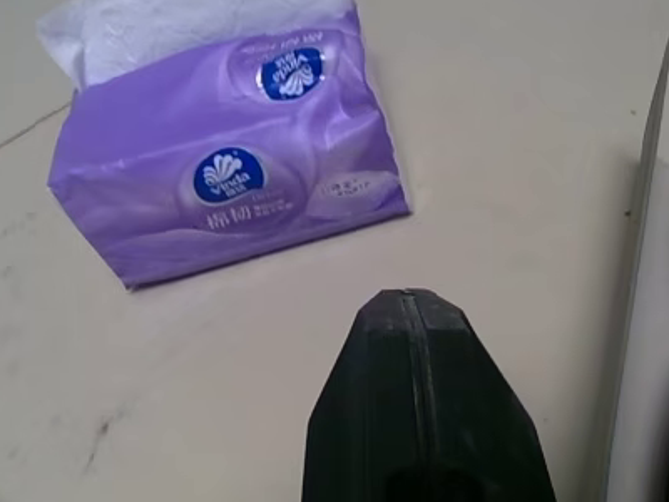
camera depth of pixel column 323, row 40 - 226 mm
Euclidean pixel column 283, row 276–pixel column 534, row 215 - 96 mm
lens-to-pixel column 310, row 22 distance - 235 mm
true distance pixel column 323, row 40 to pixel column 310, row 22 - 13 mm
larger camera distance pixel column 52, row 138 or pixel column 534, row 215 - pixel column 52, row 138
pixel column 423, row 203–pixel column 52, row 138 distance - 231 mm
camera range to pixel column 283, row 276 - 252 mm
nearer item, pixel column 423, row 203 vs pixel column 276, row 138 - pixel column 276, row 138
